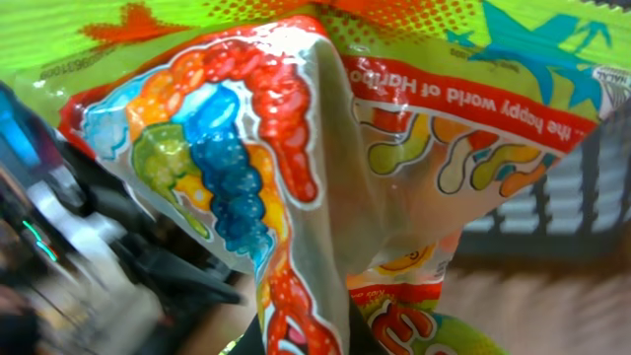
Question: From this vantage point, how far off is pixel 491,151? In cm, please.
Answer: 9.0 centimeters

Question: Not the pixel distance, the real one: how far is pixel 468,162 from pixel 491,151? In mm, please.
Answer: 7 millimeters

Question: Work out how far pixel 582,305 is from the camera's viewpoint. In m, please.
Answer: 0.265 meters

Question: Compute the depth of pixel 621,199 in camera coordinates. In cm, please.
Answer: 24.8 centimeters

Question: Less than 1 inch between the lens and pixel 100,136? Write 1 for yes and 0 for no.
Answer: 0

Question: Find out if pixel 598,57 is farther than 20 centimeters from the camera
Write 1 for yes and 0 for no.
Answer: 0

